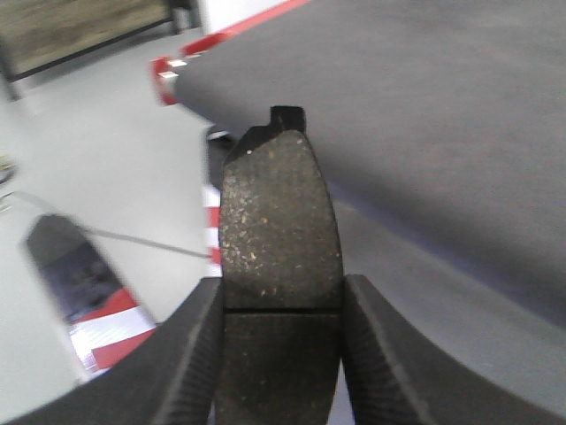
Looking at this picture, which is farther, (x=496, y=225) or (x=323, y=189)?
(x=496, y=225)

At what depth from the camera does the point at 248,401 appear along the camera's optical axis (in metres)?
0.121

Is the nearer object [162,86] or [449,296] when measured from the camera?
[162,86]

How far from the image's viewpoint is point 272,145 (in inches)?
4.63

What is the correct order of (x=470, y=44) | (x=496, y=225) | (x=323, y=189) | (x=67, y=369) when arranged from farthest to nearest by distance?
(x=67, y=369) > (x=470, y=44) > (x=496, y=225) > (x=323, y=189)

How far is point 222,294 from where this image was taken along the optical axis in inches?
4.61

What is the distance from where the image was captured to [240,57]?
2.541 feet

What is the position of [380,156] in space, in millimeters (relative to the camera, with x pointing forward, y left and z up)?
(546, -122, 52)

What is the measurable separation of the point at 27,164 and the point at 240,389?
216.3 centimetres

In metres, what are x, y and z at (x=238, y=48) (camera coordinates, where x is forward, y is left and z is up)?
(0.800, 0.080, 0.273)

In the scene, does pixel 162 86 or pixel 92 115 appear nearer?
pixel 162 86

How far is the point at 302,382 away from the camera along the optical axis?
12.1 cm

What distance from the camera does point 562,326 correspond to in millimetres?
388

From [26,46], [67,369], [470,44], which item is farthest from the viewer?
[26,46]

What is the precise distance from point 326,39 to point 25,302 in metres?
1.238

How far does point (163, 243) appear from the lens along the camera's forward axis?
1508 millimetres

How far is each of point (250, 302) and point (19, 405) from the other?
1342 millimetres

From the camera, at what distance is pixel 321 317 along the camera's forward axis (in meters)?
0.118

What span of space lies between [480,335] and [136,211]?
121.1 cm

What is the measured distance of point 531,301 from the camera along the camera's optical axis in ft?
1.354

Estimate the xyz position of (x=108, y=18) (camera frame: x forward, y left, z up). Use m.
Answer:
(2.721, 1.072, 1.109)

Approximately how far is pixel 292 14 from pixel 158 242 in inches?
36.77

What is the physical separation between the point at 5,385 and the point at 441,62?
133.3 cm
